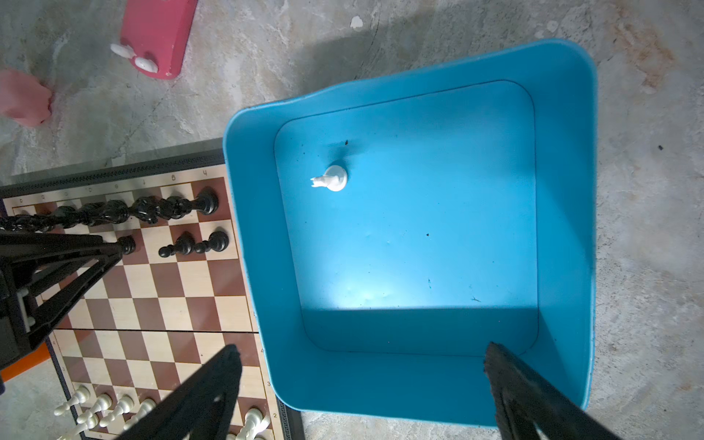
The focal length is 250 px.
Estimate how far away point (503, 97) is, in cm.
15.9
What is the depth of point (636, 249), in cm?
16.2
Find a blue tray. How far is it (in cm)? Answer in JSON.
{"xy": [414, 266], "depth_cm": 19.0}
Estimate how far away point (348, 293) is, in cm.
20.5
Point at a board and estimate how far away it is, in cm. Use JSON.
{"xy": [165, 310], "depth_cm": 23.0}
